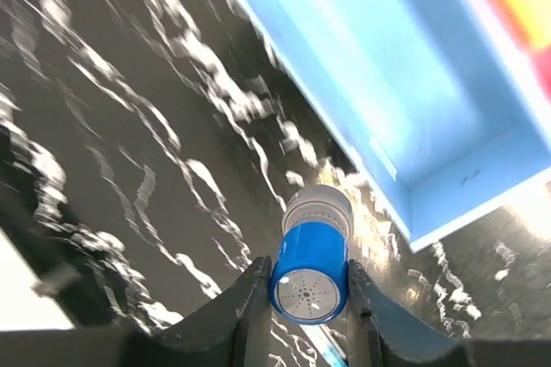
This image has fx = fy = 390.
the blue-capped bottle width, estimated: 0.026 m
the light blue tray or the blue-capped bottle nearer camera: the blue-capped bottle
